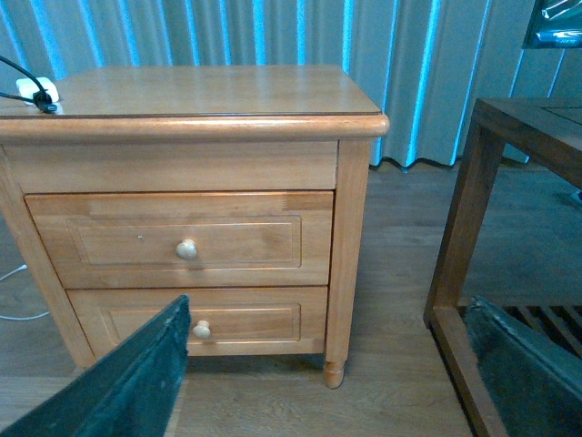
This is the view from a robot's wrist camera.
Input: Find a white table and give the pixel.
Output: I don't see the white table anywhere in the frame.
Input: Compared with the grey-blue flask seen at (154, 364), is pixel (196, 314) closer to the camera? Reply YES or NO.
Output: This image doesn't seem to have a grey-blue flask in it.
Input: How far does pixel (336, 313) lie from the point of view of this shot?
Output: About 54.7 cm.
